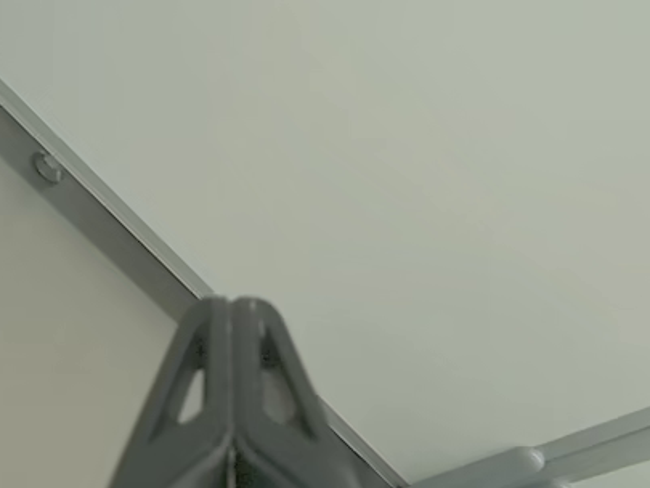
What's the distance to the point at (641, 217) from the camera position, in centimetres?
74.7 centimetres
Could you tell me how far apart the point at (610, 113) and the point at (150, 180) really are, in centimetres?
41.0 centimetres
Distance of the point at (610, 113) from the lens, in centimetres?
69.6 centimetres
please estimate depth for the point at (402, 148)
Measure in centimetres.
72.5 centimetres
